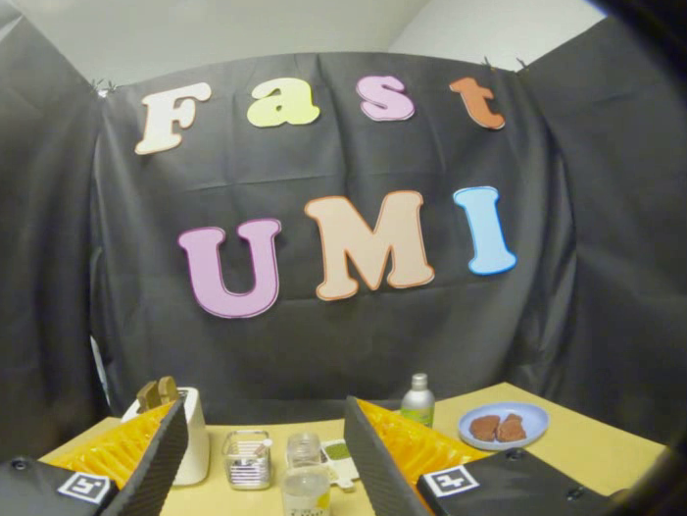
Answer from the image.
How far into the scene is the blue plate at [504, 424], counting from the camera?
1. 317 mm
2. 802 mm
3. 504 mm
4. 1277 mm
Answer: 3
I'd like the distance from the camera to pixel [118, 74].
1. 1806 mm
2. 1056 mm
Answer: 2
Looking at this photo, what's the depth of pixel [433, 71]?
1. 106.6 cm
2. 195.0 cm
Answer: 1
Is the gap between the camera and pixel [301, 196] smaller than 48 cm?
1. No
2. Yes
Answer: 1
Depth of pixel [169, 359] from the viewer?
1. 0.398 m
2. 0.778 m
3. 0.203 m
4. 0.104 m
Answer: 2
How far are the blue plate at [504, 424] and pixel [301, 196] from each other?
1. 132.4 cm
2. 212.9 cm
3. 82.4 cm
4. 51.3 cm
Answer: 3
